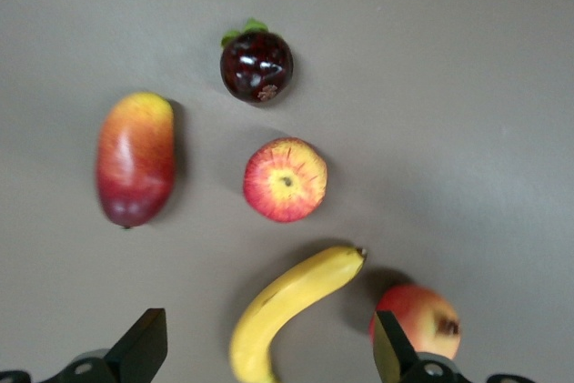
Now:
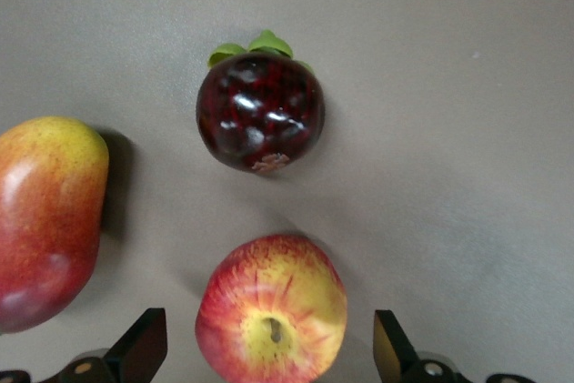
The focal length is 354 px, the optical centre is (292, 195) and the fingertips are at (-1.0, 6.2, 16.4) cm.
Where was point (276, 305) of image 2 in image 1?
[285, 164]
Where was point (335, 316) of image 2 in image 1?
[317, 165]
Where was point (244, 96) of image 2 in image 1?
[246, 57]
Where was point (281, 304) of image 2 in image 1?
[287, 163]
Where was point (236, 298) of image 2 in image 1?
[262, 165]
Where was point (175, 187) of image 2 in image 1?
[212, 127]
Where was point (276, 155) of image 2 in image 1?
[270, 85]
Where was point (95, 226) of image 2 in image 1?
[172, 154]
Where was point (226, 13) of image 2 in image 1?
[224, 13]
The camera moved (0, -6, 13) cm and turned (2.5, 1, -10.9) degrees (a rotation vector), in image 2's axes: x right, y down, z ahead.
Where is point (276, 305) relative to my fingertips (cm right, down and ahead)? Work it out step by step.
Match in image 1: (285, 164)
Lens distortion: small
Without the rotation = (285, 164) rotated by (-2.5, -1, 10.9) degrees = (283, 178)
Disparity in y = 178 - 305 = -127 px
Pixels from centre = 178 - 195 = -17 px
Depth = (focal length · move down - pixels from centre · move ahead) / disparity = (354 · (-6) - (-17) · 13) / (-127) = (-2124 - (-221)) / (-127) = -1903 / (-127) = 15.0 cm
Right of the camera = (x - centre x) · depth / focal length = (276 - 292) · 15.0 / 354 = -0.7 cm
Down from the camera = (y - centre y) · depth / focal length = (305 - 195) · 15.0 / 354 = 4.7 cm
Offset = (right, down, depth) - fingertips = (-0.7, 4.7, 15.0) - (-1.0, 6.2, 16.4) = (0.3, -1.5, -1.4) cm
Between the fingers? maybe
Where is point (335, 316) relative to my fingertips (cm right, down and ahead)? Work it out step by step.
Match in image 1: (317, 165)
Lens distortion: small
Without the rotation = (317, 165) rotated by (-2.5, -1, 10.9) degrees = (315, 185)
Disparity in y = 185 - 316 = -131 px
Pixels from centre = 185 - 195 = -10 px
Depth = (focal length · move down - pixels from centre · move ahead) / disparity = (354 · (-6) - (-10) · 13) / (-131) = (-2124 - (-130)) / (-131) = -1994 / (-131) = 15.2 cm
Right of the camera = (x - centre x) · depth / focal length = (335 - 292) · 15.2 / 354 = 1.8 cm
Down from the camera = (y - centre y) · depth / focal length = (316 - 195) · 15.2 / 354 = 5.2 cm
Offset = (right, down, depth) - fingertips = (1.8, 5.2, 15.2) - (-1.0, 6.2, 16.4) = (2.8, -1.0, -1.2) cm
Between the fingers? maybe
